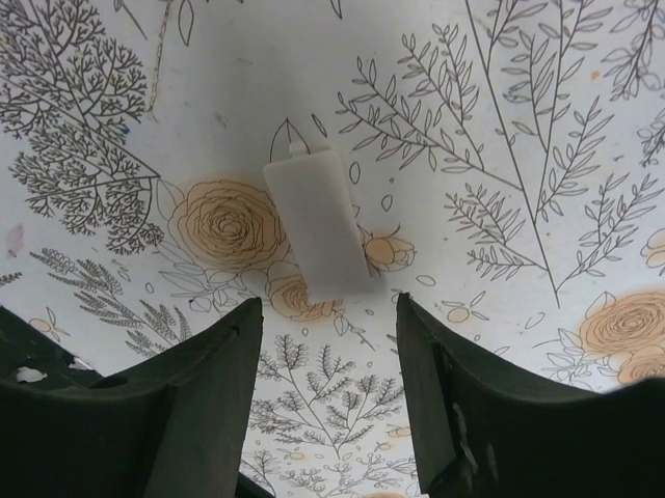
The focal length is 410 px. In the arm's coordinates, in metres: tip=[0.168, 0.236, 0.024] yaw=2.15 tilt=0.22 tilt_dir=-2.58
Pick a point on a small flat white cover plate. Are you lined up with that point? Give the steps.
Small flat white cover plate: pixel (317, 222)
Going straight down, the gripper lands at: (329, 284)
Offset right in the picture ≈ -0.004 m
Offset up in the picture ≈ 0.029 m
Picture right, in the arm's axes = (cos(yaw), sin(yaw)) = (cos(2.15), sin(2.15)) = (-0.547, 0.837)
Picture up, in the arm's axes = (-sin(yaw), cos(yaw)) = (-0.837, -0.547)
Move = offset right · picture right + offset up · picture up = -0.004 · (-0.547, 0.837) + 0.029 · (-0.837, -0.547) = (-0.022, -0.019) m
New position = tip + move = (0.168, 0.236) + (-0.022, -0.019) = (0.146, 0.217) m
Distance to move = √((-0.022)² + (-0.019)²) = 0.029 m
Lined up (within 0.02 m)? 0.029 ≥ 0.02, so no
